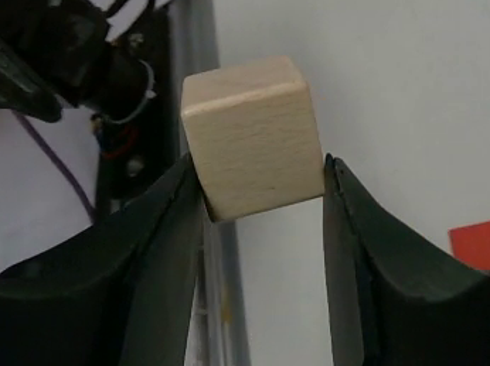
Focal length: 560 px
Seen from the camera, does reaching the red-orange block at (489, 248) from its left put the hand between the beige cube at (249, 122) and the red-orange block at (489, 248)?
Answer:
yes
If they were matching objects, which would take up fewer pixels in this wrist-camera shot, the beige cube at (249, 122) or the red-orange block at (489, 248)?
Answer:
the red-orange block
If a photographer sorted just the red-orange block at (489, 248) and the beige cube at (249, 122) into near and far layers, would the beige cube at (249, 122) go in the background or the foreground?
Answer:
the foreground
If the beige cube at (249, 122) stays put and the red-orange block at (489, 248) is nudged so they touch, which way is the red-orange block at (489, 248) nudged, right or left, as the camera sees it?
Answer:
left
